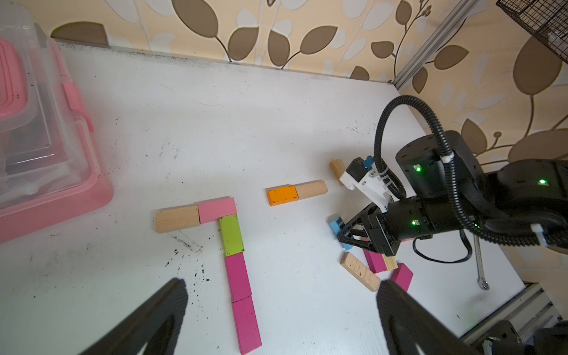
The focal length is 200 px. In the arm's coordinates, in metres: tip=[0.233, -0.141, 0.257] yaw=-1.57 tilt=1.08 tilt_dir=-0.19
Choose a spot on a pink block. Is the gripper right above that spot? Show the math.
Pink block: pixel (217, 209)
Spot straight below the gripper: (227, 306)
Gap right in the image ≈ -0.038 m
Gap up in the image ≈ 0.128 m
Image right, in the arm's axes = (cos(yaw), sin(yaw)) = (cos(-1.57), sin(-1.57)) = (0.001, -1.000)
Image up, in the arm's axes = (-sin(yaw), cos(yaw)) = (1.000, 0.001)
Move = gap right * image right + gap up * image up = -0.038 * (0.001, -1.000) + 0.128 * (1.000, 0.001) = (0.128, 0.038) m
Goal = tip + move = (0.233, -0.141) + (0.128, 0.038) = (0.361, -0.103) m
Length of the move = sqrt(0.128^2 + 0.038^2) = 0.134 m
Lined up (within 0.02 m)? 0.134 >= 0.02, so no
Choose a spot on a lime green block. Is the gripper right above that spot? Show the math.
Lime green block: pixel (232, 234)
Spot straight below the gripper: (227, 306)
Gap right in the image ≈ -0.009 m (measured in the arm's xy plane; from this camera angle, the point appears right of the landing spot)
Gap up in the image ≈ 0.092 m
Image right, in the arm's axes = (cos(yaw), sin(yaw)) = (cos(-1.57), sin(-1.57)) = (0.001, -1.000)
Image up, in the arm's axes = (-sin(yaw), cos(yaw)) = (1.000, 0.001)
Move = gap right * image right + gap up * image up = -0.009 * (0.001, -1.000) + 0.092 * (1.000, 0.001) = (0.092, 0.009) m
Goal = tip + move = (0.233, -0.141) + (0.092, 0.009) = (0.325, -0.132) m
Length of the move = sqrt(0.092^2 + 0.009^2) = 0.092 m
Lined up (within 0.02 m)? 0.092 >= 0.02, so no
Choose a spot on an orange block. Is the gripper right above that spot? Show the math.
Orange block: pixel (282, 195)
Spot straight below the gripper: (227, 306)
Gap right in the image ≈ 0.075 m
Gap up in the image ≈ 0.171 m
Image right, in the arm's axes = (cos(yaw), sin(yaw)) = (cos(-1.57), sin(-1.57)) = (0.001, -1.000)
Image up, in the arm's axes = (-sin(yaw), cos(yaw)) = (1.000, 0.001)
Move = gap right * image right + gap up * image up = 0.075 * (0.001, -1.000) + 0.171 * (1.000, 0.001) = (0.171, -0.075) m
Goal = tip + move = (0.233, -0.141) + (0.171, -0.075) = (0.404, -0.216) m
Length of the move = sqrt(0.171^2 + (-0.075)^2) = 0.187 m
Lined up (within 0.02 m)? 0.187 >= 0.02, so no
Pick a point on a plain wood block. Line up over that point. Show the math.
Plain wood block: pixel (178, 219)
Spot straight below the gripper: (227, 306)
Gap right in the image ≈ -0.093 m
Gap up in the image ≈ 0.107 m
Image right, in the arm's axes = (cos(yaw), sin(yaw)) = (cos(-1.57), sin(-1.57)) = (0.001, -1.000)
Image up, in the arm's axes = (-sin(yaw), cos(yaw)) = (1.000, 0.001)
Move = gap right * image right + gap up * image up = -0.093 * (0.001, -1.000) + 0.107 * (1.000, 0.001) = (0.107, 0.093) m
Goal = tip + move = (0.233, -0.141) + (0.107, 0.093) = (0.340, -0.048) m
Length of the move = sqrt(0.107^2 + 0.093^2) = 0.142 m
Lined up already (within 0.02 m)? 0.142 >= 0.02, so no
